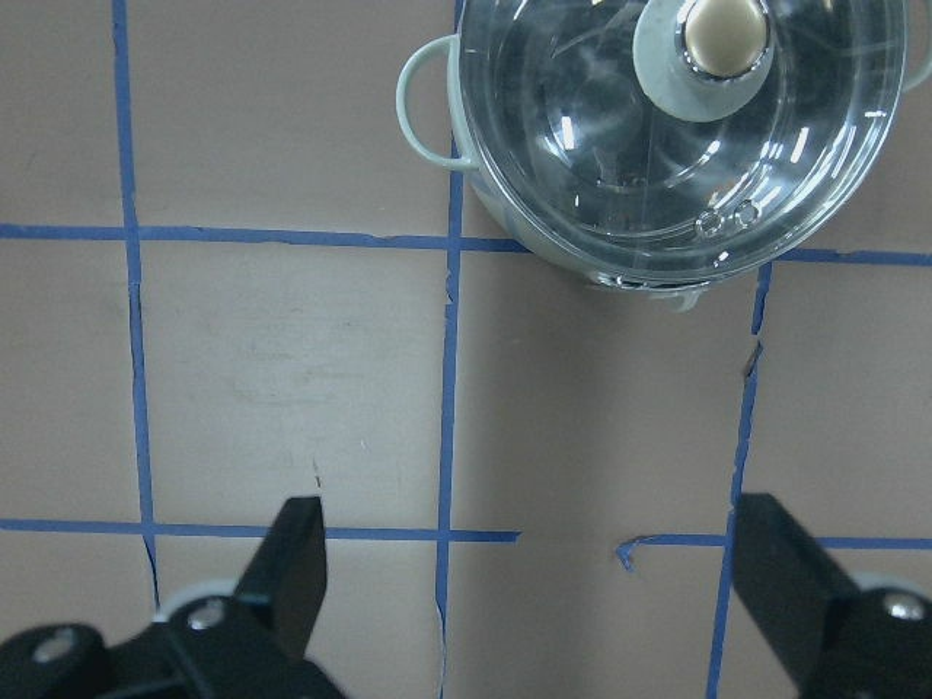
end effector lateral offset to the lid at (664, 182): Right by 10.6 centimeters.
